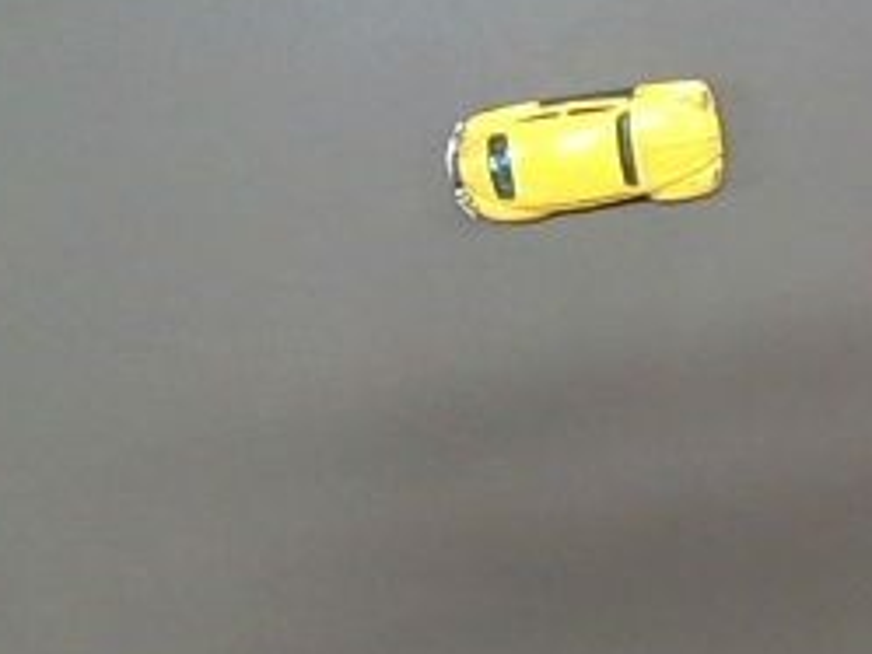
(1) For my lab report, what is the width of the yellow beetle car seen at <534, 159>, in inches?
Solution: That'd be about 1.8 in.
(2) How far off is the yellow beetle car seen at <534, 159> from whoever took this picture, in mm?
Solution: It's about 533 mm away.
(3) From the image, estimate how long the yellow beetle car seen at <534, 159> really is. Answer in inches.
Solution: It measures roughly 4.3 in.
